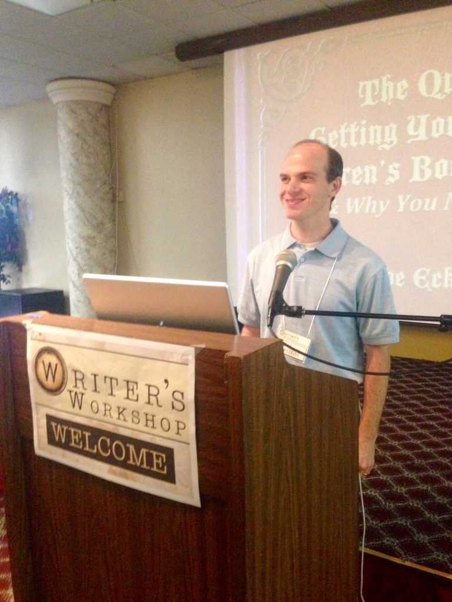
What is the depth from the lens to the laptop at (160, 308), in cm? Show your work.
Edges: (86, 292), (234, 309)
Real span across the line of sight ≈ 28.0 cm
Apparent span = sqrt((234 - 86)^2 + (309 - 292)^2) = 149 px
Focal length ≈ 500 px
Depth = focal length * real span / apparent span = 500 * 28.0 / 149 = 94.0 cm
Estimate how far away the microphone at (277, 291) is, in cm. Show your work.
Edges: (289, 249), (270, 328)
Real span across the line of sight ≈ 17.2 cm
Apparent span = sqrt((289 - 270)^2 + (328 - 249)^2) = 81 px
Depth = focal length * real span / apparent span = 500 * 17.2 / 81 = 106.2 cm
